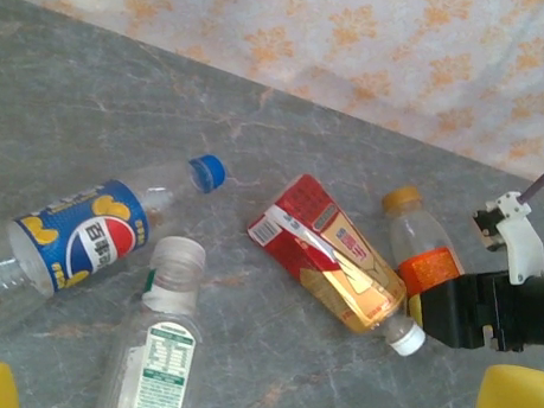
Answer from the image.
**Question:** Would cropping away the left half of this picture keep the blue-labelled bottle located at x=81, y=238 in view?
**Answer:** No

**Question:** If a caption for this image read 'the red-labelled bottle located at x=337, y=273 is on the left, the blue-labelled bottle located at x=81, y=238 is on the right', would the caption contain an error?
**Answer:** Yes

